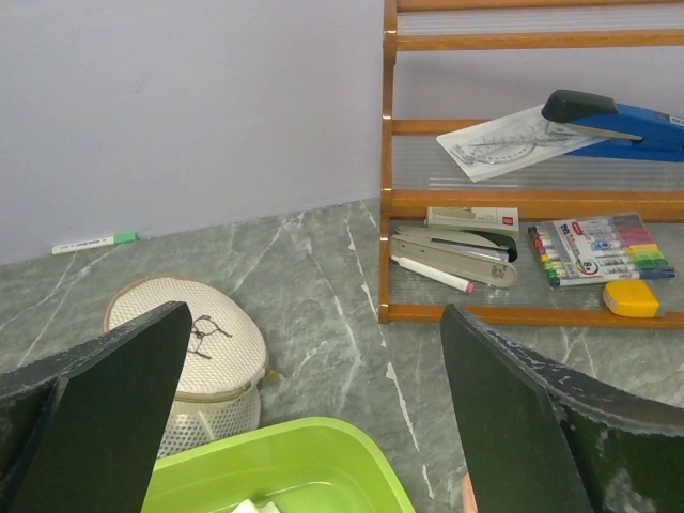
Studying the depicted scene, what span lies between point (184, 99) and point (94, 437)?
52.8 cm

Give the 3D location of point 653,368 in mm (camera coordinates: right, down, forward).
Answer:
(331, 118, 490)

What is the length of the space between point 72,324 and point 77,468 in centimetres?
56.3

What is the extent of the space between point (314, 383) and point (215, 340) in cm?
12.2

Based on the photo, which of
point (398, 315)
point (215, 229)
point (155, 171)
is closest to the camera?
point (398, 315)

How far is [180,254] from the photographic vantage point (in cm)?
63.9

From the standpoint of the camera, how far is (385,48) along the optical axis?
385 millimetres

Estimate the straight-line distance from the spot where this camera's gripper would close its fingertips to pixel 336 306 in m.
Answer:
0.420

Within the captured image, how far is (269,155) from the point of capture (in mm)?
620

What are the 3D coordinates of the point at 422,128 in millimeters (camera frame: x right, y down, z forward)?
(93, -147, 532)

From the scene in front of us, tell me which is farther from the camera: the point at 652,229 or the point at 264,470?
the point at 652,229

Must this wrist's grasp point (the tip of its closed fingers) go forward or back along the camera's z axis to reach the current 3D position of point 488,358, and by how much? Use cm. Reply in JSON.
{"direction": "back", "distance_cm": 4.6}

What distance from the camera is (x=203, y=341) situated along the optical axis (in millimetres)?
435

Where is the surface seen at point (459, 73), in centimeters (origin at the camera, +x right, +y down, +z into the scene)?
(14.8, -23.2, 58.6)

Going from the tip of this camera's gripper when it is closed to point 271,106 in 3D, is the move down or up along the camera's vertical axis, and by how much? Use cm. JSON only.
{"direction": "up", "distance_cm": 20.6}

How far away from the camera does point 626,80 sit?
63.5 cm

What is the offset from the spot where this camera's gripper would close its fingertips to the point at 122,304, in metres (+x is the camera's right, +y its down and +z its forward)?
(-0.195, 0.026, 0.273)

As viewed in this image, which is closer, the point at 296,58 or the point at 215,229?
the point at 296,58

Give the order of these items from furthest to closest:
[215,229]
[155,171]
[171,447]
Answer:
[215,229] > [155,171] > [171,447]

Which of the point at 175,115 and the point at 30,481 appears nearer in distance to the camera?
the point at 30,481

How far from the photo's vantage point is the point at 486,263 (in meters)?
0.550

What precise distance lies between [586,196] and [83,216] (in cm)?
61.9

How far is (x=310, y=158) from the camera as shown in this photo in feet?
2.082

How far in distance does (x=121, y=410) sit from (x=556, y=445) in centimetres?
8.8

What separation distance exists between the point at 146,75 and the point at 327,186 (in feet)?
0.895

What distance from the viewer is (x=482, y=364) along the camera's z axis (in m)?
0.108

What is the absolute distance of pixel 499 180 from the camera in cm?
47.1
